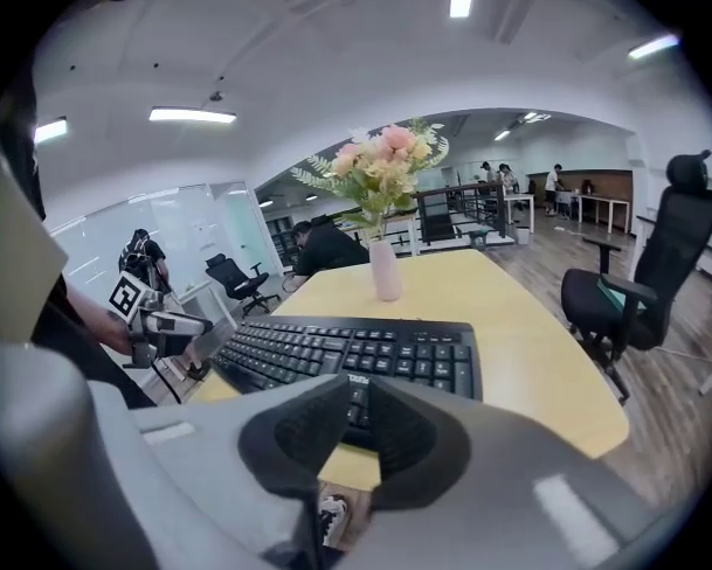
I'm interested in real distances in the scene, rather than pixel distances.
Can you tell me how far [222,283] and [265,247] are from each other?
1.68m

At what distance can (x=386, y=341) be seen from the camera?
0.21 meters

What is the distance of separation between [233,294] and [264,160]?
275.6 cm

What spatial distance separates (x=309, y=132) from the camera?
2543 millimetres

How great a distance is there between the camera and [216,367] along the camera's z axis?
0.28m

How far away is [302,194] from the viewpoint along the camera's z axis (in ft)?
15.54

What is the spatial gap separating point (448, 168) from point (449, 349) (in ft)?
20.07

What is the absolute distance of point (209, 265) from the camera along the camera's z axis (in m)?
2.28

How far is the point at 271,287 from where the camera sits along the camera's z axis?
337.4cm

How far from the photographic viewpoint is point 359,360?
0.20m

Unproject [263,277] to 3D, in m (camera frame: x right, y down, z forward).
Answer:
(-1.397, -0.119, 2.501)

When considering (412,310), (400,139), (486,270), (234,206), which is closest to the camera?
(400,139)

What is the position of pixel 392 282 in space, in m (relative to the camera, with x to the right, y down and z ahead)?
(0.076, -0.006, 0.363)

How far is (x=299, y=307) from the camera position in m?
0.46

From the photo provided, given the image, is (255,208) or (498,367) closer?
(498,367)

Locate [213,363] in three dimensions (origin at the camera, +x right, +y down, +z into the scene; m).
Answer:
(-0.297, 0.163, 0.290)

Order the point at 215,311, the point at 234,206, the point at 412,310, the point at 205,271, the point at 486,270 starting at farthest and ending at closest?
the point at 234,206 > the point at 215,311 > the point at 205,271 > the point at 486,270 > the point at 412,310

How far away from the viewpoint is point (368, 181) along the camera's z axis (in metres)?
0.24

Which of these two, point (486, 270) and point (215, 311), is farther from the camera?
point (215, 311)

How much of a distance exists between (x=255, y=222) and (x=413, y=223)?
10.901 feet

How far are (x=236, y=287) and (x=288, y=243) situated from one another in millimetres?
2471

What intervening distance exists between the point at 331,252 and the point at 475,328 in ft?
4.57

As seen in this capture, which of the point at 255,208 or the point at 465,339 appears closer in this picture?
the point at 465,339
